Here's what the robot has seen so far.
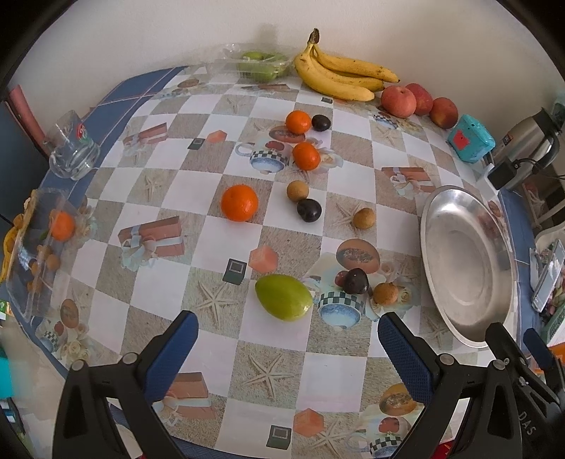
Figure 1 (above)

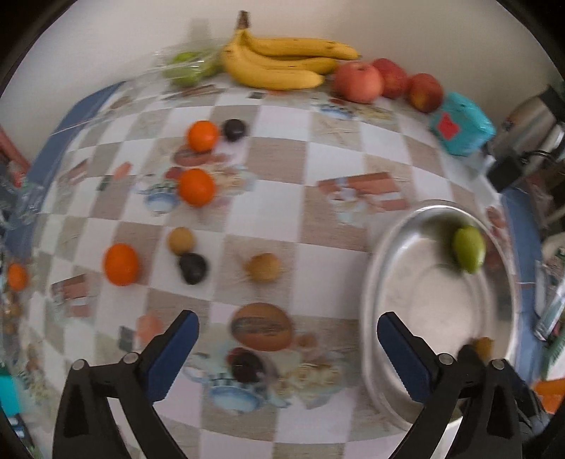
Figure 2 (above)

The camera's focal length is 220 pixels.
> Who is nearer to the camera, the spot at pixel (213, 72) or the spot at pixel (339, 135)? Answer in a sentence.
Pretty sure it's the spot at pixel (339, 135).
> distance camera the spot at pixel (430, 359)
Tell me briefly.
6.3 centimeters, roughly.
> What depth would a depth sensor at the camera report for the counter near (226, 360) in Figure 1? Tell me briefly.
Maybe 18.6 centimeters.
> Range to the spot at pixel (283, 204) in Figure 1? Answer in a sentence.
Its depth is about 24.8 centimeters.
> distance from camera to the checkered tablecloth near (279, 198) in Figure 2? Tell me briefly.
Depth: 20.4 centimeters.
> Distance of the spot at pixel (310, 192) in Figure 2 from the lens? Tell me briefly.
20.8 centimeters, roughly.
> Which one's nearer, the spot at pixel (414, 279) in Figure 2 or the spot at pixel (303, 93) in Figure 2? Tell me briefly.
Looks like the spot at pixel (414, 279) in Figure 2.
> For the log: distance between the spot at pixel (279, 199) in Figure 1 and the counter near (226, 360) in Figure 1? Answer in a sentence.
It's about 18.6 centimeters.
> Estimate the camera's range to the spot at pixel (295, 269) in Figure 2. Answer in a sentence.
It's roughly 18.5 centimeters from the lens.
